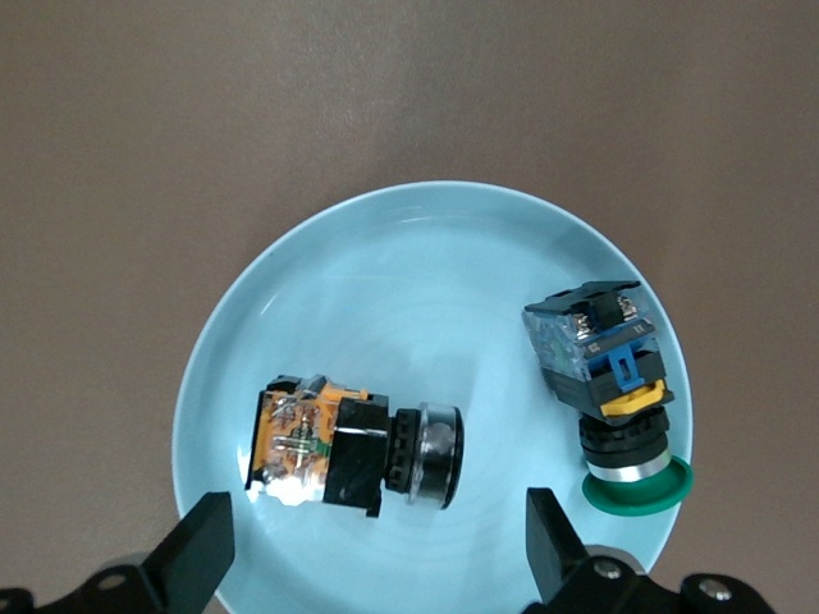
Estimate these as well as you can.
In the gripper's forward direction, the gap from the tips to the blue plate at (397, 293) measures 2.7 cm.
The lateral and vertical move bringing the gripper in line with the blue plate is 0.4 cm right and 6.7 cm up.
